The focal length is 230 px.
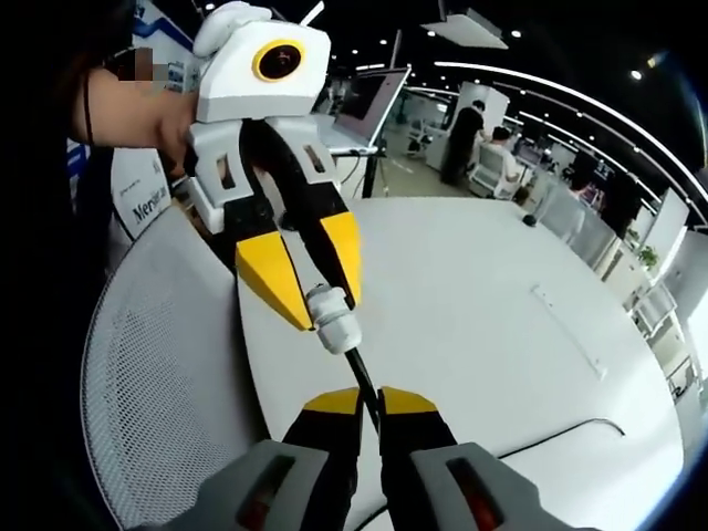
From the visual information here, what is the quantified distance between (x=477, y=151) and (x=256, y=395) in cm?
300.0

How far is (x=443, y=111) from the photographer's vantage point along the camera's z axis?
4.04 metres

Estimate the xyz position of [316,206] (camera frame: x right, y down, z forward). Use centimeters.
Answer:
(-2.4, -3.5, 11.6)

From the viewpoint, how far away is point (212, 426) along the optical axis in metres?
0.17

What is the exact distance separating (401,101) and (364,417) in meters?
5.75

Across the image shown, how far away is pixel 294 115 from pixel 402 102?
18.544ft

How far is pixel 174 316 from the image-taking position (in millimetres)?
196

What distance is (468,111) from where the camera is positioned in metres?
2.44

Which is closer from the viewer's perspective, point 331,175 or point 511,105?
point 331,175

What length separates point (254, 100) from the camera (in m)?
0.09

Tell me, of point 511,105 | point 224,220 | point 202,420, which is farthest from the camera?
point 511,105

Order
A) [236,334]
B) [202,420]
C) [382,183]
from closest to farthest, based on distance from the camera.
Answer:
1. [202,420]
2. [236,334]
3. [382,183]

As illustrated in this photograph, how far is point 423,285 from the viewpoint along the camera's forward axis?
0.40 m

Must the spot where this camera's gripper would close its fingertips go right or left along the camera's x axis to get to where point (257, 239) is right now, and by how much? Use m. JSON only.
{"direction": "left", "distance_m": 0.050}

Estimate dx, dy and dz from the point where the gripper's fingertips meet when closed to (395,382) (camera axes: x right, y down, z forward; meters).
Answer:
(0.035, 0.069, 0.137)

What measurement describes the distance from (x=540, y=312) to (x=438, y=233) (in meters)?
0.31

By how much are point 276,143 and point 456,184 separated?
3623mm

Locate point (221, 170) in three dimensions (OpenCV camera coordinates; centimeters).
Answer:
(-7.2, -5.3, 9.5)

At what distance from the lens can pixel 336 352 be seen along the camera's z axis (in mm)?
101

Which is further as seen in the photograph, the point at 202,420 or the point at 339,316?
the point at 202,420

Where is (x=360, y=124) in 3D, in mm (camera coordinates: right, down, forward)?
(-9, -407, 543)

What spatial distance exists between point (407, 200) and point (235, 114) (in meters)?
0.62

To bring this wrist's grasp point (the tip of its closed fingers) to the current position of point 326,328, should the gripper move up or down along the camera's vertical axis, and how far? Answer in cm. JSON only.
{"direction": "up", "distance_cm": 3.8}

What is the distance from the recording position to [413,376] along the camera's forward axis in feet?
0.89

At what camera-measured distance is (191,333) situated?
216 mm

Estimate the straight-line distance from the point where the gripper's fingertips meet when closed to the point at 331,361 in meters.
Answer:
0.16
